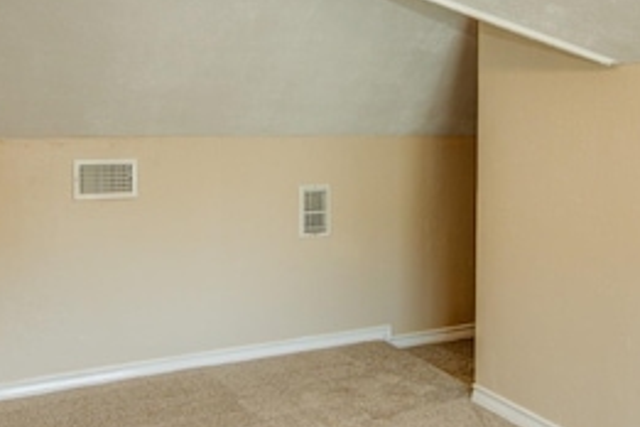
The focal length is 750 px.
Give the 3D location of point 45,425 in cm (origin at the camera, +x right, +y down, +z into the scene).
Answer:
(-125, 96, 358)

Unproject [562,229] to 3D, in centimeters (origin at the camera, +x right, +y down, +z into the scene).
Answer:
(103, 6, 311)

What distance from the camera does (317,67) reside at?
3949 mm

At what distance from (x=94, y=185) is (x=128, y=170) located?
0.19 metres

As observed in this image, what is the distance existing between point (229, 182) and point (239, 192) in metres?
0.09

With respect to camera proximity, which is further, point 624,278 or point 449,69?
point 449,69

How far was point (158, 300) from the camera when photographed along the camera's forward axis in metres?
4.26

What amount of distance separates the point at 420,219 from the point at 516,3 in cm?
276

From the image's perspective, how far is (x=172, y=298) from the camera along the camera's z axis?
430 centimetres

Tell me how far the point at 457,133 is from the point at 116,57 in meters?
2.46

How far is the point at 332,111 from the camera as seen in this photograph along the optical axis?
437cm

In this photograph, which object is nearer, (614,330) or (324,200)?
(614,330)

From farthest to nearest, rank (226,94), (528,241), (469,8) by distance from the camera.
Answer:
1. (226,94)
2. (528,241)
3. (469,8)

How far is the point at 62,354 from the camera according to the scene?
13.3 ft

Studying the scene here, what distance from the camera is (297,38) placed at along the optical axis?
369 cm

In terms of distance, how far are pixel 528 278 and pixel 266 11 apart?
1.72m

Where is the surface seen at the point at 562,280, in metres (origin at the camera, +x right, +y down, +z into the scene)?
(1.03, 0.28, 3.13)

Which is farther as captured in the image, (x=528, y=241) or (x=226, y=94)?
(x=226, y=94)

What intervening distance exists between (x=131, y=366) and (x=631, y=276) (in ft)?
8.89

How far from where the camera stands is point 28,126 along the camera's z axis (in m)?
3.74

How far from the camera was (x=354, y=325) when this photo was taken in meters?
4.87

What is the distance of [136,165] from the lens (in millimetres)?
4108

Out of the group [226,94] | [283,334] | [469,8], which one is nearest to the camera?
[469,8]
